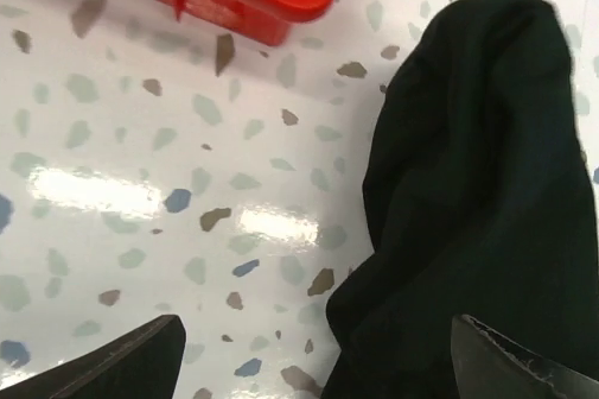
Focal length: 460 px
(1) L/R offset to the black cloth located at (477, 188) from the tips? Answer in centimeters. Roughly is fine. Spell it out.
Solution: right seven centimetres
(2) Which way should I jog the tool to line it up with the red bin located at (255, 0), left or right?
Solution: left
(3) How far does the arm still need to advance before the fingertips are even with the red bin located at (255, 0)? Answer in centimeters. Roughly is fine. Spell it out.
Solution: fourteen centimetres
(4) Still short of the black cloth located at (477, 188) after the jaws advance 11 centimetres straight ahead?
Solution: no
